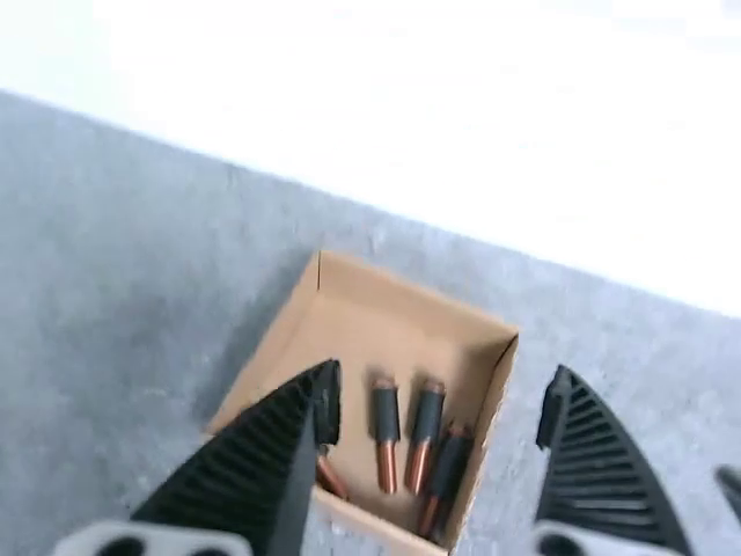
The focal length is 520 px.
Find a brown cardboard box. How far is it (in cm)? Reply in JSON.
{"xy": [349, 312], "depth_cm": 41.1}
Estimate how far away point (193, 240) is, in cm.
43.8
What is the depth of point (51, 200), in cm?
44.5
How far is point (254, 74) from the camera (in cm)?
38.9
